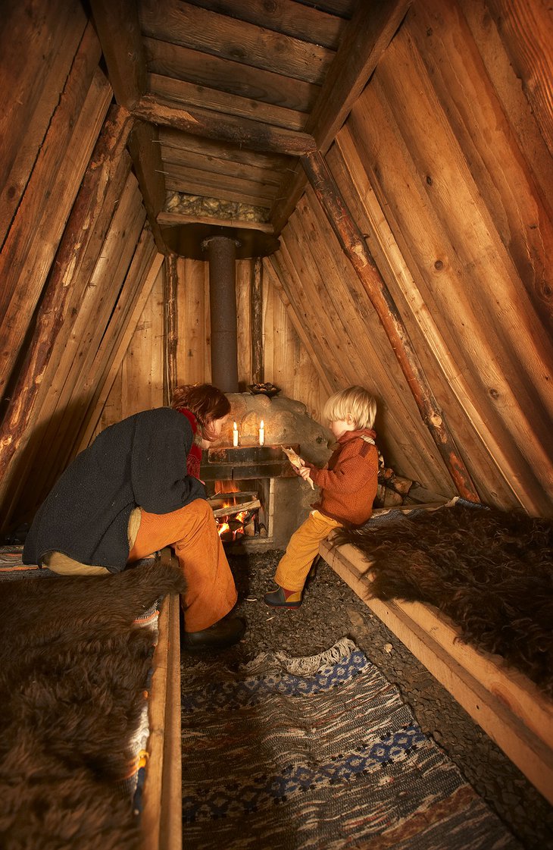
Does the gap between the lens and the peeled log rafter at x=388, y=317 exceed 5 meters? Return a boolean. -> false
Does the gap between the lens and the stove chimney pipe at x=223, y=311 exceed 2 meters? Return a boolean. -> true
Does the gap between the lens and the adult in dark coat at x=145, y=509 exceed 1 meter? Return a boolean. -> true
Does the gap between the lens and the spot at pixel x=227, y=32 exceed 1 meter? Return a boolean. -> true
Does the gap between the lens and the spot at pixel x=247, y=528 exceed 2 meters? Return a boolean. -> true
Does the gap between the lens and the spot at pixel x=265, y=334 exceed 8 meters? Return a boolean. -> false
